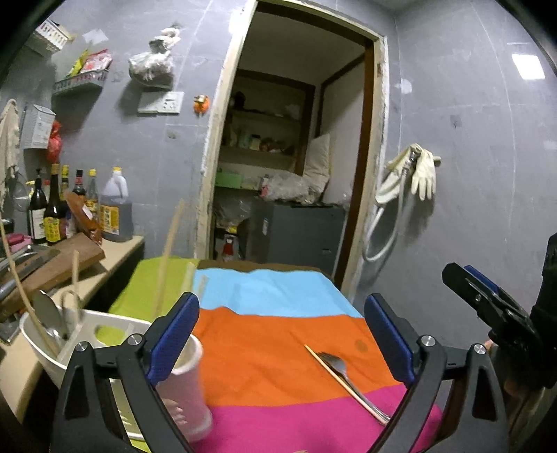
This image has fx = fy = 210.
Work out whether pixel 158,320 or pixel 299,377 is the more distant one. pixel 299,377
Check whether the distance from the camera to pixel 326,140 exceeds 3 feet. yes
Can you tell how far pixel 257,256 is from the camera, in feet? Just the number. 4.7
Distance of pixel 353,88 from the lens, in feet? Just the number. 4.1
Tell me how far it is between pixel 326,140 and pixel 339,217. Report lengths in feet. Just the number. 2.2
